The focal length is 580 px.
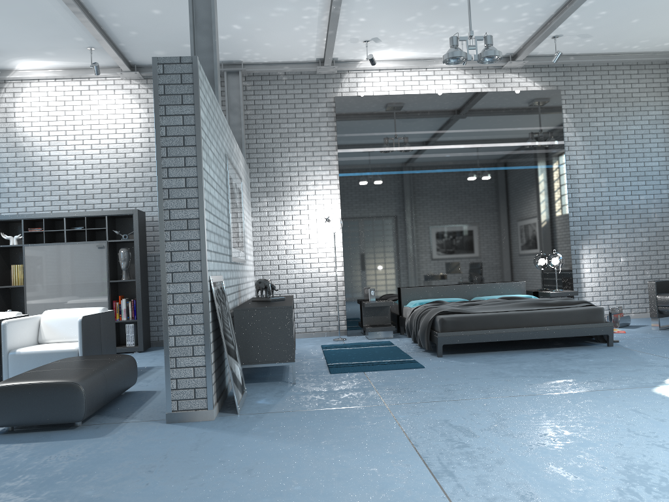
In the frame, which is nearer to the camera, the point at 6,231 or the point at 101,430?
the point at 101,430

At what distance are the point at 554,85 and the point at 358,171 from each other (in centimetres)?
333

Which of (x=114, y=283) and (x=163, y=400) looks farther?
(x=114, y=283)

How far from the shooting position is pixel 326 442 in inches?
130

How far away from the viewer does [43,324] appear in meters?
6.02

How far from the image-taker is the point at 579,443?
3.04 m

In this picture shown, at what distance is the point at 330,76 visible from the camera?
28.3 ft

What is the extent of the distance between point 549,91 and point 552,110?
0.29 metres

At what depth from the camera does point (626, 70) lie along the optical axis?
893cm

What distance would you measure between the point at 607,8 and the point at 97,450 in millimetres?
7323

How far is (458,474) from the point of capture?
2.68 meters

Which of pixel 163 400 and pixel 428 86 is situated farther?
pixel 428 86

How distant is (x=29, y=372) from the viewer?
4.18 meters

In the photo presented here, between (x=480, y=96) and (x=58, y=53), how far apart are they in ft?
19.4

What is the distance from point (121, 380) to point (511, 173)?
6.27 metres

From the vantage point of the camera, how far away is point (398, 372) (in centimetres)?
532

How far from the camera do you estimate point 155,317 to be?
8331 millimetres

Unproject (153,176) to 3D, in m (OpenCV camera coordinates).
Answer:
(-2.62, -1.08, 8.40)

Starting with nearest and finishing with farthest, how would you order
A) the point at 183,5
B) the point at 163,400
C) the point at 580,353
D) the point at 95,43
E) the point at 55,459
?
the point at 55,459
the point at 163,400
the point at 580,353
the point at 183,5
the point at 95,43

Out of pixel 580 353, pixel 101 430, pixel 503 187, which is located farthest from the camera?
pixel 503 187

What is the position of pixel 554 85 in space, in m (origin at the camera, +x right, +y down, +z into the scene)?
(3.37, -2.52, 8.85)

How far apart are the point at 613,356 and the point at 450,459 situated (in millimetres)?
3436

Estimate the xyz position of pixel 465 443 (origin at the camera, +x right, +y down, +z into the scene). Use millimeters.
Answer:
(711, 1044, 3143)
